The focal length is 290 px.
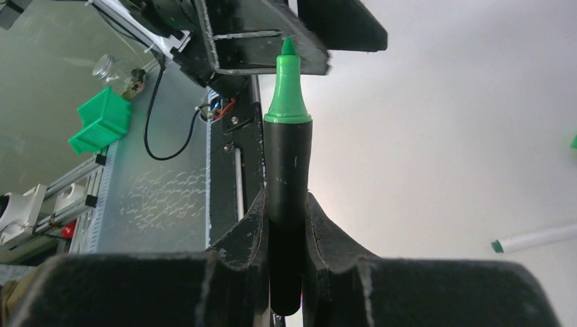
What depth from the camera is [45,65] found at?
63.59 inches

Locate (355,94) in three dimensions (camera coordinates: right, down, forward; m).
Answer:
(0.098, -0.105, 0.447)

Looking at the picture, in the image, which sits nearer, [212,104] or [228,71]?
[228,71]

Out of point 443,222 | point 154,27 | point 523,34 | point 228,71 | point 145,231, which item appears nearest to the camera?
point 228,71

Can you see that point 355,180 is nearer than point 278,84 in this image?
No

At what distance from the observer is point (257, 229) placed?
0.094m

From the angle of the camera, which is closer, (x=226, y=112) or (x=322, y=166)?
(x=322, y=166)

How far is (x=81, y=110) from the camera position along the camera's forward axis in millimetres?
818

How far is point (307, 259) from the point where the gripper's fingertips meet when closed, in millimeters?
65

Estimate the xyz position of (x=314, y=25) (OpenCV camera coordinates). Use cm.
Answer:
(1.8, -11.0, 23.3)

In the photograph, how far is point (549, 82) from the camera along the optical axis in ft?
1.036

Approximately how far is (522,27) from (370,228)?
0.307 meters

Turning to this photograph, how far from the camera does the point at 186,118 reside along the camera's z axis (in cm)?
66.5

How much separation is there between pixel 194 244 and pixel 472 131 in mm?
442

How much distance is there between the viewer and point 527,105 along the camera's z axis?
31.8cm

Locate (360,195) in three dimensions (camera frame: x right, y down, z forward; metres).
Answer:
(0.090, 0.041, 0.378)

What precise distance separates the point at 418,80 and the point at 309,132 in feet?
1.195

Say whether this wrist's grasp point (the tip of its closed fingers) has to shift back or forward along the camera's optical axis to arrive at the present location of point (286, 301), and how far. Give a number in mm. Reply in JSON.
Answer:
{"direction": "back", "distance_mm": 40}

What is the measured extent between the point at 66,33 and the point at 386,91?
2.000 metres

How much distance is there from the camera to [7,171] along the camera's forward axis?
1.653 metres

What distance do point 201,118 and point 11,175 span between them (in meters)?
1.770

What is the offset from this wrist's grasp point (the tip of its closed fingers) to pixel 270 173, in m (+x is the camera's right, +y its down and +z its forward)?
(-0.005, -0.014, -0.053)

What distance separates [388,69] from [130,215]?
1.914 feet

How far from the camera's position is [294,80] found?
9.3 cm

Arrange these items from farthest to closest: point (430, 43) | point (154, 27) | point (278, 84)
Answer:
point (430, 43), point (154, 27), point (278, 84)

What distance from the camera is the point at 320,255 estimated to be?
0.245ft

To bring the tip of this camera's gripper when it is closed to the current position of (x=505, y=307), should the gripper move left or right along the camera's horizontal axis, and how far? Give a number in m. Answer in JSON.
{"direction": "right", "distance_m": 0.025}
